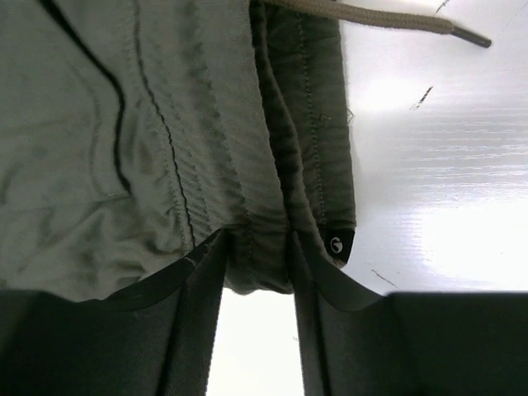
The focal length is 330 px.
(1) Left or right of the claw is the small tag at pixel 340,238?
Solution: From the hand's current position, the small tag at pixel 340,238 is to the right.
